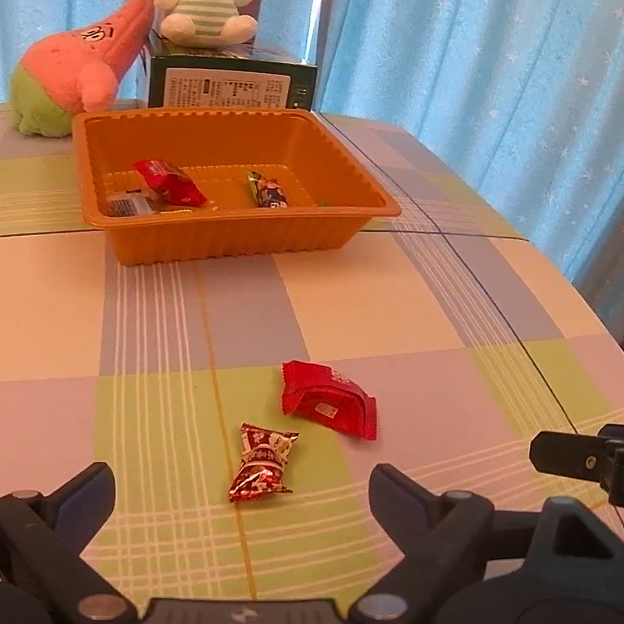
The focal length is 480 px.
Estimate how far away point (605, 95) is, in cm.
67.1
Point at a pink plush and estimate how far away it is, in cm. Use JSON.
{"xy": [77, 71], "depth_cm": 48.5}
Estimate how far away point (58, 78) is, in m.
0.482
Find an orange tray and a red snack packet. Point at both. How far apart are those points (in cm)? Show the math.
Orange tray: pixel (229, 237), depth ≈ 37.8 cm
Red snack packet: pixel (329, 399), depth ≈ 28.8 cm
Difference in the image plane ≈ 13.7 cm
Depth difference = 37.8 - 28.8 = 9.0 cm
Distance = sqrt(difference in the image plane^2 + depth difference^2) = sqrt(13.7^2 + 9.0^2) = 16.4 cm
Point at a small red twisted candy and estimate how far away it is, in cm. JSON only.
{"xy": [262, 463], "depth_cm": 25.5}
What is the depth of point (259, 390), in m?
0.310
